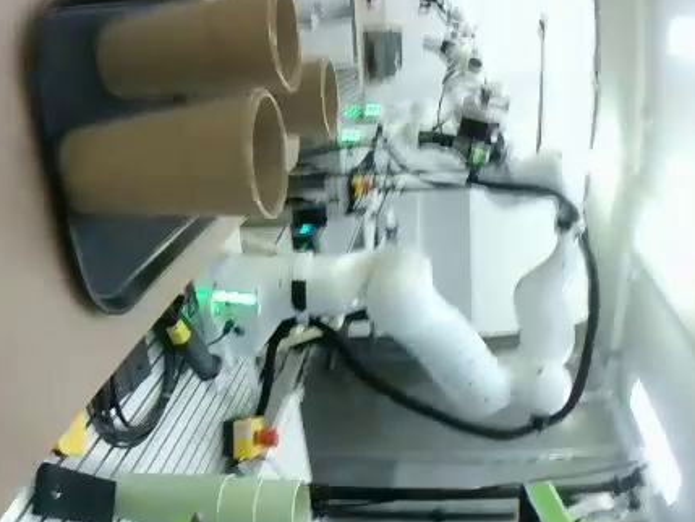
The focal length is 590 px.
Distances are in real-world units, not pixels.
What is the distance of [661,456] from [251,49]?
11.795ft

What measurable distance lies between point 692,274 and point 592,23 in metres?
2.04

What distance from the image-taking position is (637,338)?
3.71 meters

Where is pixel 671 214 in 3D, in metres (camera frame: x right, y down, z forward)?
(2.052, -0.315, 3.344)

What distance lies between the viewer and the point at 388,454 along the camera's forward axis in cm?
341.5

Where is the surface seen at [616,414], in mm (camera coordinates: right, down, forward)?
(1831, 1031, 3624)

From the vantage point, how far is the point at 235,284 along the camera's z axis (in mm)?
973

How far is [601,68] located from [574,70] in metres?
0.22

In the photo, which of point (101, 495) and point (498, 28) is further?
point (498, 28)

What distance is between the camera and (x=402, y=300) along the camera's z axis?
91.8 cm

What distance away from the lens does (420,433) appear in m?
3.58

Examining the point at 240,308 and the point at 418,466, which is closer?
the point at 240,308

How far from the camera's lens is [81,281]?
43.1 centimetres

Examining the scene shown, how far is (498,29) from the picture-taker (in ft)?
12.75

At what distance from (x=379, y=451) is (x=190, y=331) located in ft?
9.24

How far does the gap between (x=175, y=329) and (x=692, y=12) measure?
3.59m

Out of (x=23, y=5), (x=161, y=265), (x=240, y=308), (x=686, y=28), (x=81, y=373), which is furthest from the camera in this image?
(x=686, y=28)

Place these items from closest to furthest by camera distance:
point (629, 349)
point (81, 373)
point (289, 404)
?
point (81, 373) → point (289, 404) → point (629, 349)

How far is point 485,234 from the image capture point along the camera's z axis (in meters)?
3.99

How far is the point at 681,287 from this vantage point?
3.12m

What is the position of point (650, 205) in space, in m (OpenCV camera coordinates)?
(2.061, -0.402, 3.642)

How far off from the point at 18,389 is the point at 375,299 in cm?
64.1

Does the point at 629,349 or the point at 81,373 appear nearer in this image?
the point at 81,373
